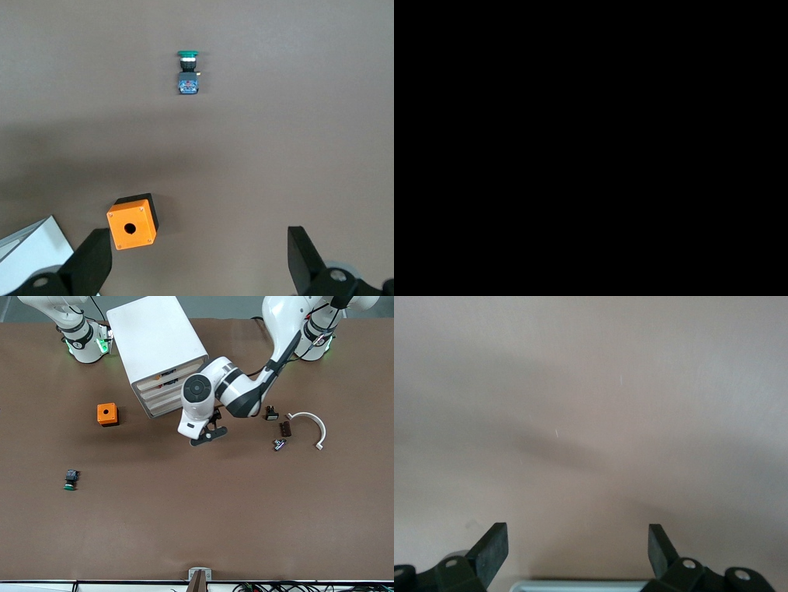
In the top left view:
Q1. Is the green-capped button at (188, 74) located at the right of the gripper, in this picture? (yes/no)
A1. No

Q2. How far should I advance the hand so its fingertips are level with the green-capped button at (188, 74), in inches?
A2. 15.8 in

